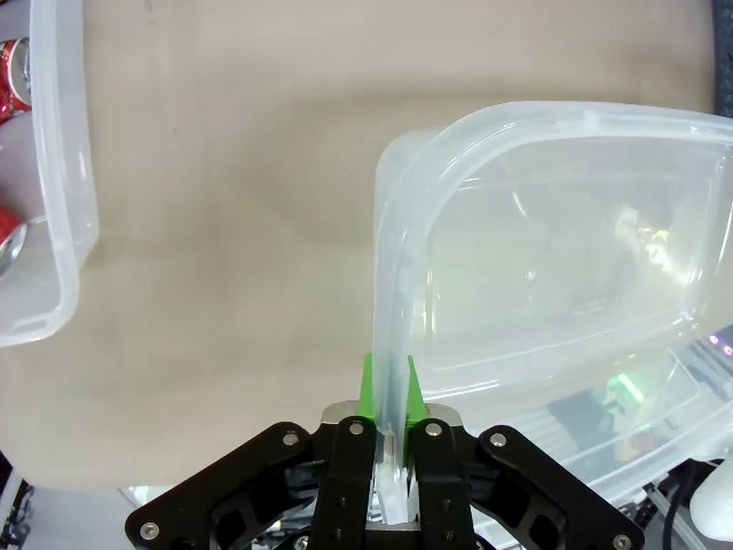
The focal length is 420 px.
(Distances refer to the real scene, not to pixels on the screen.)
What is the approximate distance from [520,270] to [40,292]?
0.359 metres

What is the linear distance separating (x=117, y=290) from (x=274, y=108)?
0.595 feet

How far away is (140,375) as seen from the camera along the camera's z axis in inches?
12.42

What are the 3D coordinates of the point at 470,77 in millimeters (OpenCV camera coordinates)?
(76, -150, 275)

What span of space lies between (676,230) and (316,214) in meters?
0.269

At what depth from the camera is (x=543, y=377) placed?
263 millimetres

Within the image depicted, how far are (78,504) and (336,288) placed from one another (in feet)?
6.721

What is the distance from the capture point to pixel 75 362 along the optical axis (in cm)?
29.6

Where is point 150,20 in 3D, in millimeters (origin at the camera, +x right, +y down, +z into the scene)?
(-143, -173, 210)

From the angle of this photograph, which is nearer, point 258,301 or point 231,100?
point 231,100

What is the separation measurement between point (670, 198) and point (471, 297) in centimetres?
16.6

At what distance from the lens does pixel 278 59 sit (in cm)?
24.4

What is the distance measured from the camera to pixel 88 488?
35.8cm

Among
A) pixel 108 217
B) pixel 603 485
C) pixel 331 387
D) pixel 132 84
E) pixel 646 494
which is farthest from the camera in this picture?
pixel 646 494

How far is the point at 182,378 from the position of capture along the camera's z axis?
32.6 cm

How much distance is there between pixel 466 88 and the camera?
0.278 meters

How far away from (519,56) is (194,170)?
0.841 ft

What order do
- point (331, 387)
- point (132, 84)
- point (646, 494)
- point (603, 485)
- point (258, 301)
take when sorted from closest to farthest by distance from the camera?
point (603, 485) < point (132, 84) < point (258, 301) < point (331, 387) < point (646, 494)

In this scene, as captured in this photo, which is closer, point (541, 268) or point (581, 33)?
point (541, 268)

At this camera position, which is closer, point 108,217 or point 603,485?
point 603,485

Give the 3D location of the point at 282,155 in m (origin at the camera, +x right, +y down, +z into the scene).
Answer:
(-0.058, -0.086, 0.272)

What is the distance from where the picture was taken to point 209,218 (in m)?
0.278

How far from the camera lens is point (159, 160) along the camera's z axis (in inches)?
9.95
